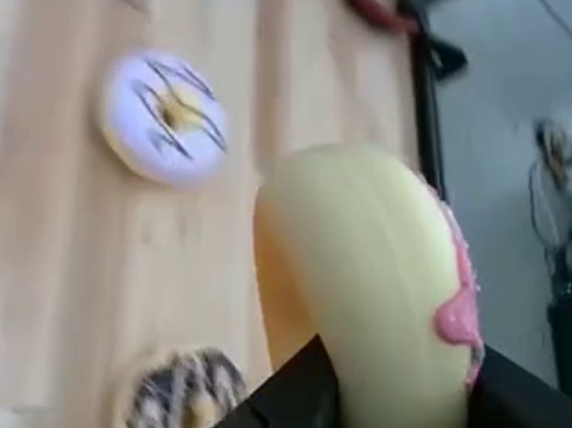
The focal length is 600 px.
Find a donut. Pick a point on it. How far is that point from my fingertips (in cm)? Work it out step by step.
Where the fingertips would meet: at (396, 357), depth ≈ 10.9 cm
Donut: at (160, 112), depth ≈ 36.2 cm
Ahead = object depth − fingertip depth = 36.2 − 10.9 = 25.3 cm
Right of the fingertips ≈ -11.9 cm
Down from the fingertips ≈ -10.6 cm
Total distance = √(ahead² + right² + down²) = √(25.3² + (-11.9)² + (-10.6)²) = 29.9 cm
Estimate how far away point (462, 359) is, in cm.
8.7
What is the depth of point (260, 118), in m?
0.469
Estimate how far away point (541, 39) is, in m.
3.650
